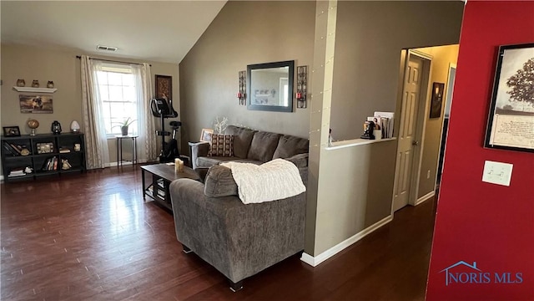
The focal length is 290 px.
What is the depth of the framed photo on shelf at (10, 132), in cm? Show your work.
Endpoints: (2, 132), (20, 131)
Real size ≈ 29.5 cm
Size in the image = √((20 − 2)² + (132 − 131)²) = 18 px
Distance = focal length × real size ÷ size in the image = 290 × 29.5 ÷ 18 = 475.3 cm
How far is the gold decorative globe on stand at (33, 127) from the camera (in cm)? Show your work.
Endpoints: (33, 119), (33, 135)
Real size ≈ 29.2 cm
Size in the image = 135 − 119 = 16 px
Distance = focal length × real size ÷ size in the image = 290 × 29.2 ÷ 16 = 529.2 cm
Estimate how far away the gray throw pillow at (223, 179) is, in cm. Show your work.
Endpoints: (204, 186), (237, 186)
Real size ≈ 23.4 cm
Size in the image = 237 − 204 = 33 px
Distance = focal length × real size ÷ size in the image = 290 × 23.4 ÷ 33 = 205.6 cm
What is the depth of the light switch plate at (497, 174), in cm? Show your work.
Endpoints: (482, 170), (511, 175)
Real size ≈ 15.7 cm
Size in the image = √((511 − 482)² + (175 − 170)²) = 29 px
Distance = focal length × real size ÷ size in the image = 290 × 15.7 ÷ 29 = 157.0 cm
